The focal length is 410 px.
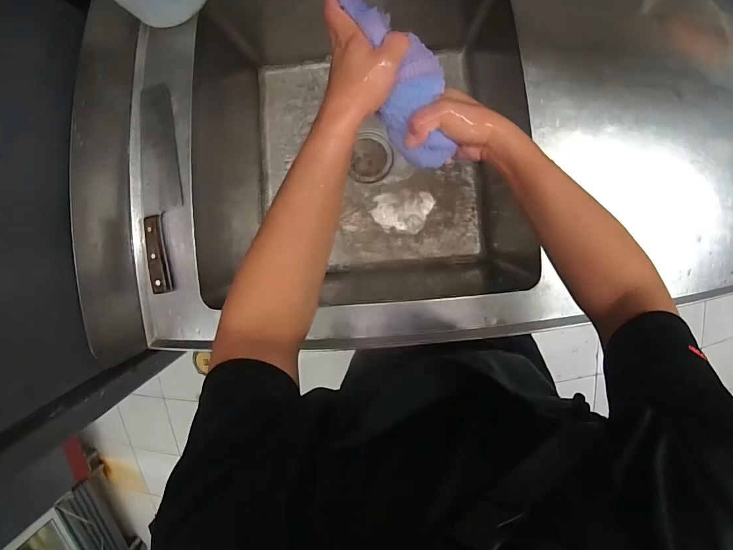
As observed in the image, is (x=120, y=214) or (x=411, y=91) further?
(x=120, y=214)

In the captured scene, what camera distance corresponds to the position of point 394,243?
0.906 metres

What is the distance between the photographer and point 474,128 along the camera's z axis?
14.43 inches

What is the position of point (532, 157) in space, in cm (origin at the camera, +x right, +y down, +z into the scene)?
(16.4, -11.5, 36.7)

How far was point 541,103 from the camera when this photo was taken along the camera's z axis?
51.5 cm

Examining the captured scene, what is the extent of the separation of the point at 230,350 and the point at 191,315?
0.289m

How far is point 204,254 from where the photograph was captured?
60.1 centimetres

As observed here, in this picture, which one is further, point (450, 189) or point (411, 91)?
point (450, 189)

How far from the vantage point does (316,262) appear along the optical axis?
1.240 ft

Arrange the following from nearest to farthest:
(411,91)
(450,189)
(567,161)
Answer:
1. (411,91)
2. (567,161)
3. (450,189)

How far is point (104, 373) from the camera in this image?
512mm

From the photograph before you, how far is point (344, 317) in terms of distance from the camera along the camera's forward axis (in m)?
0.750

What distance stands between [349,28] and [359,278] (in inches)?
25.47

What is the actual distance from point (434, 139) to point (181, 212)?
1.315 feet

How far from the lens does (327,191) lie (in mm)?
361

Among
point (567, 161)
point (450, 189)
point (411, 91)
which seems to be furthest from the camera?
point (450, 189)

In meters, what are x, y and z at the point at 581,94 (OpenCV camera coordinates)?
(0.329, -0.271, 0.511)

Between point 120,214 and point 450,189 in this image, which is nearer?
point 120,214

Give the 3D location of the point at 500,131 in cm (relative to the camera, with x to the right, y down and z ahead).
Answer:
(13.4, -14.2, 37.1)

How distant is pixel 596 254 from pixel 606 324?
7.0 cm

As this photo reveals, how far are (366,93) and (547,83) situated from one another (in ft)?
1.123

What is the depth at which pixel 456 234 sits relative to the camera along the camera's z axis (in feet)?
2.914

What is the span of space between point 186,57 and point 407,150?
16.67 inches
